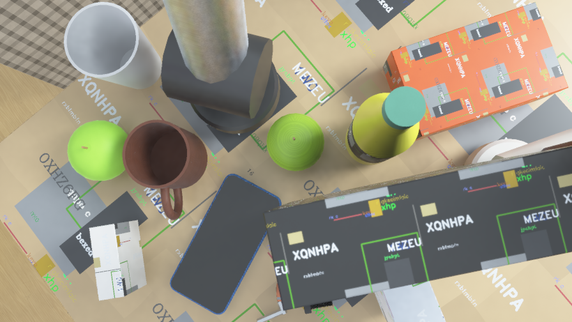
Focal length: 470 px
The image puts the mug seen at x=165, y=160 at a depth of 586 millimeters.
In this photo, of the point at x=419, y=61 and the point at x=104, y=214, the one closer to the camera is the point at x=419, y=61.
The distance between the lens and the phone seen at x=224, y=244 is 570 millimeters.
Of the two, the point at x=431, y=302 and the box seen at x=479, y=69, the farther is the box seen at x=479, y=69.
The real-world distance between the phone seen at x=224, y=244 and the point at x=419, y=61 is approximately 309 millimeters.
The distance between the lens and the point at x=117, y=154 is 541 millimeters.
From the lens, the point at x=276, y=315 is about 563 millimeters away.
